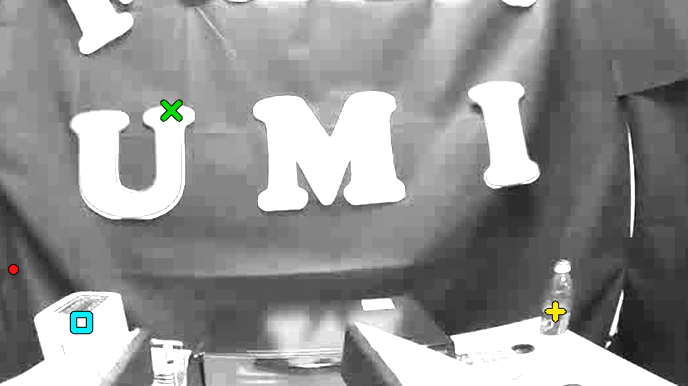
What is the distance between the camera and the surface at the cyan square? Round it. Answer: About 58 cm.
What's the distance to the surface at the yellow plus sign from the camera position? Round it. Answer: About 67 cm.
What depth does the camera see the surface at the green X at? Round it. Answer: About 91 cm.
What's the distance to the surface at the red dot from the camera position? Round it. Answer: About 83 cm.
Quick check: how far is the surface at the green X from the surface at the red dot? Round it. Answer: About 66 cm.
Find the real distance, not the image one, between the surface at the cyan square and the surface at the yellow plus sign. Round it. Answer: About 83 cm.
